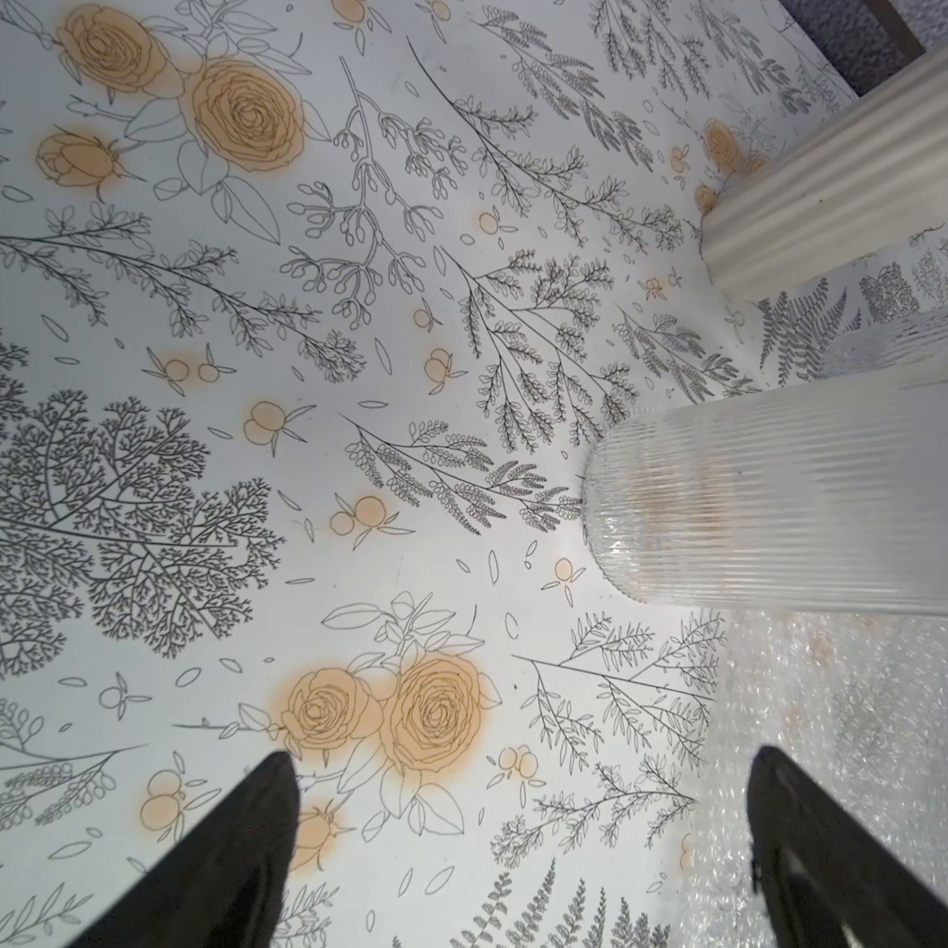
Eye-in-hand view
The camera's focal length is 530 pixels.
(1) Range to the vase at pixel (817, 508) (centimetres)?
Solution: 17 cm.
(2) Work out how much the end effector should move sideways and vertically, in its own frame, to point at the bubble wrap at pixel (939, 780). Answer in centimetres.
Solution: 28 cm right and 25 cm down.
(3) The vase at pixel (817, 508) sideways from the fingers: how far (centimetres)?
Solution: 10 cm right.
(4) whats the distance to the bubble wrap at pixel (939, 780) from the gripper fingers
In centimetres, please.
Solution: 41 cm.
